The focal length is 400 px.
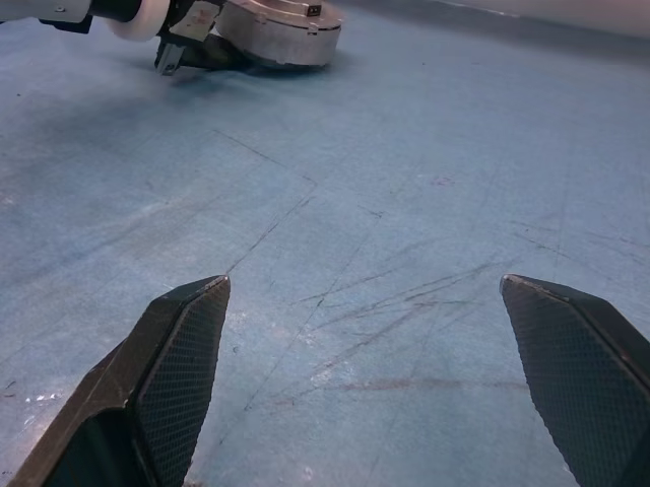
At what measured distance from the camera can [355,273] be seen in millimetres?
159

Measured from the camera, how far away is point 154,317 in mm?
75

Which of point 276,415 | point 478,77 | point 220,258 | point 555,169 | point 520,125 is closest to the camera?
point 276,415

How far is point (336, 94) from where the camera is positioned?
0.286m

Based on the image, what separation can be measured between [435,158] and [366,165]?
0.138 ft

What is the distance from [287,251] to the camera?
16.7 cm

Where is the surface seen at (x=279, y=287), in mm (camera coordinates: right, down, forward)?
(-15, 16, 152)

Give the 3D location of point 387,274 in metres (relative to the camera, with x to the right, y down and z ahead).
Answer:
(0.027, 0.012, 0.159)

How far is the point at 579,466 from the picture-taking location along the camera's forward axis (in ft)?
0.237

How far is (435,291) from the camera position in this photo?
6.06 inches

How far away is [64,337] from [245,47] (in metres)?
0.242

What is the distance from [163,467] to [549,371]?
7.6cm

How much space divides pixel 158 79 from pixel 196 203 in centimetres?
14.9

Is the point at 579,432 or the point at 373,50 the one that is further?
the point at 373,50

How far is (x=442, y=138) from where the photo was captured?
0.811ft

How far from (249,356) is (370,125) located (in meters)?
0.175

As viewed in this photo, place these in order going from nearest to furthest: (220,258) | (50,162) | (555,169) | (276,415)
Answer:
1. (276,415)
2. (220,258)
3. (50,162)
4. (555,169)

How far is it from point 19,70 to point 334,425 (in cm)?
32.3

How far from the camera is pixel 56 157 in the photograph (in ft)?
0.676

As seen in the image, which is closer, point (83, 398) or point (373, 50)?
point (83, 398)

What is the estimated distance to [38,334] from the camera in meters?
0.130

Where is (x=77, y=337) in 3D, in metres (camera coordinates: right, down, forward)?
(-0.078, 0.030, 0.131)

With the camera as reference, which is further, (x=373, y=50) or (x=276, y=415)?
(x=373, y=50)
